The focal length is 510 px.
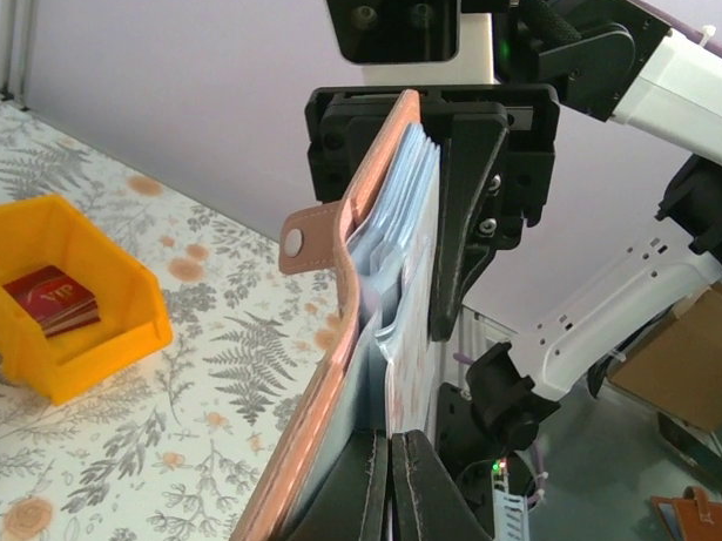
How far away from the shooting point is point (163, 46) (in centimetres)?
71.8

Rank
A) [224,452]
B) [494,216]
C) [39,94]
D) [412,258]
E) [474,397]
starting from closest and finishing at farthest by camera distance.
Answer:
[412,258]
[494,216]
[224,452]
[474,397]
[39,94]

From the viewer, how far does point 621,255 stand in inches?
18.14

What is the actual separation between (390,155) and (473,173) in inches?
2.11

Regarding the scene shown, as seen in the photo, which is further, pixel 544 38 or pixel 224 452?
pixel 224 452

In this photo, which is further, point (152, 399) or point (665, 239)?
point (152, 399)

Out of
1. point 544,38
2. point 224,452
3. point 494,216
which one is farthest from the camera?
point 224,452

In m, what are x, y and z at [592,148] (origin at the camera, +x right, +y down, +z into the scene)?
(0.323, -0.170, 0.694)

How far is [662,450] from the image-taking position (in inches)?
31.07

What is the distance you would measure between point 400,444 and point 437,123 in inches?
5.25

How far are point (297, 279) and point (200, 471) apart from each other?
31.8cm

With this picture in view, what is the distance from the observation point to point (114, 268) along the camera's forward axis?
0.492 m

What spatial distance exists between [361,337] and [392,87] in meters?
0.138

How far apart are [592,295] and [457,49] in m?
0.356

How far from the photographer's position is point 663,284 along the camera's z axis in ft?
1.378

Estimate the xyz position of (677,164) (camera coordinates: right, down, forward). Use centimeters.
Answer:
(44.0, -14.6, 68.3)

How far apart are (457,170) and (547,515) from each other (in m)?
0.545

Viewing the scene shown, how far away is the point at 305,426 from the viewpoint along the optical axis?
0.258ft

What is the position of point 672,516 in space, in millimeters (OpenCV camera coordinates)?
(407, 323, 640)

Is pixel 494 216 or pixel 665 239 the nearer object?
pixel 494 216

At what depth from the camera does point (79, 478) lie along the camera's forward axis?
0.393m

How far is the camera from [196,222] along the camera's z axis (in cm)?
70.8

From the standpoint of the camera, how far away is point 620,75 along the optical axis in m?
0.262
